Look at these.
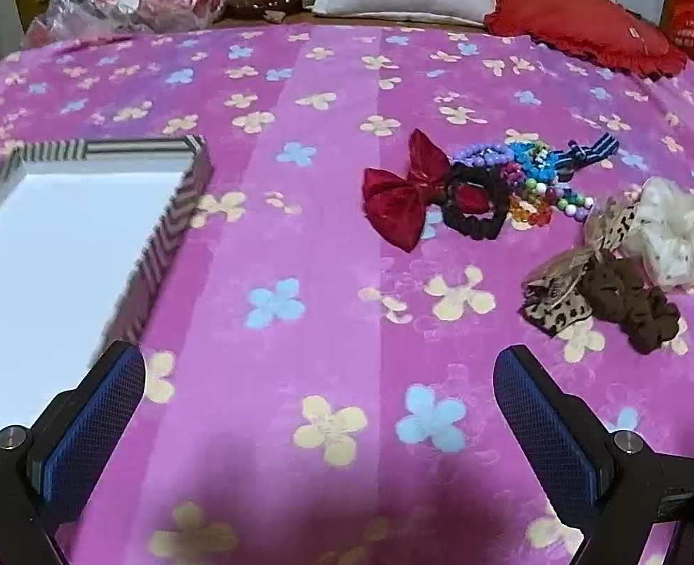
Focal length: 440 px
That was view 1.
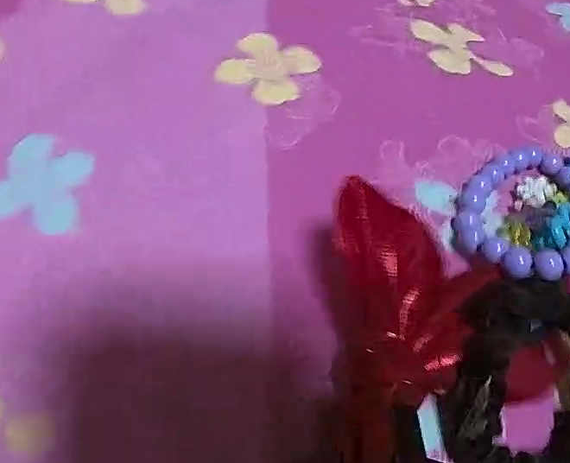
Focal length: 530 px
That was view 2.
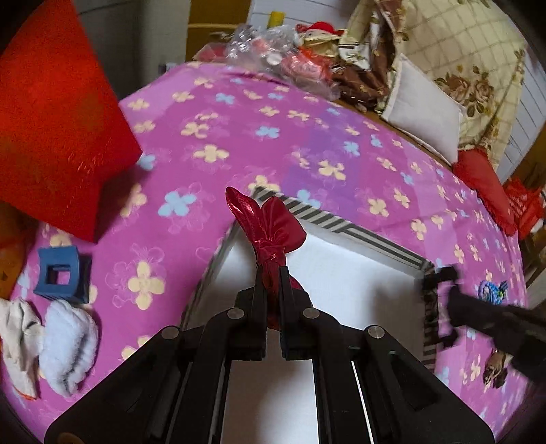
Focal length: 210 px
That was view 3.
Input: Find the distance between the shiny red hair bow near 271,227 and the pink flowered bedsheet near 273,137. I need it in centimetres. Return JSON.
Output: {"estimate_cm": 22.5}
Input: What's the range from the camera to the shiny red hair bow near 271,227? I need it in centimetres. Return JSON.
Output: {"estimate_cm": 14.4}
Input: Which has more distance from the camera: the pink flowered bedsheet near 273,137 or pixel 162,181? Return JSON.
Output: {"estimate": "pink flowered bedsheet near 273,137"}
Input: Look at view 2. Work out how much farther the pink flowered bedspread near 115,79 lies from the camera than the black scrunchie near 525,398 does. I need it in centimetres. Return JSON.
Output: {"estimate_cm": 4.6}
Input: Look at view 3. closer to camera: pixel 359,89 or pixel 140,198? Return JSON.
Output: {"estimate": "pixel 140,198"}
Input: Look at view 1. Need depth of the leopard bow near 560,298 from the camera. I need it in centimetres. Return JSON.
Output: {"estimate_cm": 24.8}
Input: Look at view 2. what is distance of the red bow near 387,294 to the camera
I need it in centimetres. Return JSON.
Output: {"estimate_cm": 13.1}
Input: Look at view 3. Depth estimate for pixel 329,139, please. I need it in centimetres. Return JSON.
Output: {"estimate_cm": 35.3}
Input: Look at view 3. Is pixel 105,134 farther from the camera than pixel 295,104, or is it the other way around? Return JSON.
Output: {"estimate": "pixel 295,104"}
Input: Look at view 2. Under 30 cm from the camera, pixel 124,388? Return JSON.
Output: {"estimate": true}
